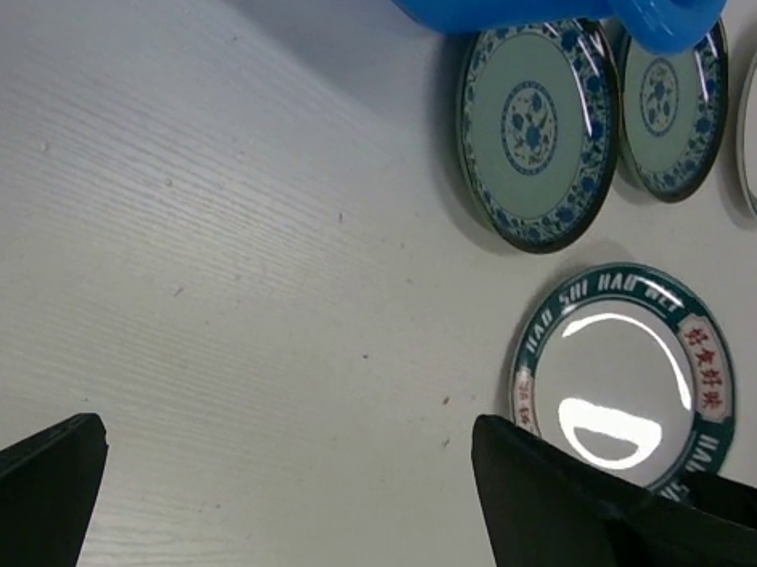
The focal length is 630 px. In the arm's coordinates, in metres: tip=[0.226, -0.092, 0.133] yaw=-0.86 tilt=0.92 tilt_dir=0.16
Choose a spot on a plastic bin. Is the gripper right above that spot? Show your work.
Plastic bin: pixel (667, 4)
Where the gripper would land: (127, 361)
Error right in the image: about 0.160 m
Error up in the image: about 0.131 m
Image right, in the arm's axes = (cos(yaw), sin(yaw)) = (cos(-0.86), sin(-0.86)) = (0.652, -0.758)
Image up, in the arm's axes = (-sin(yaw), cos(yaw)) = (0.758, 0.652)
Move = error right * image right + error up * image up = 0.160 * (0.652, -0.758) + 0.131 * (0.758, 0.652) = (0.204, -0.036) m
Goal = tip + move = (0.226, -0.092) + (0.204, -0.036) = (0.430, -0.128) m
Distance to move = sqrt(0.204^2 + (-0.036)^2) = 0.207 m
Lined up (within 0.02 m)? 0.207 >= 0.02, so no
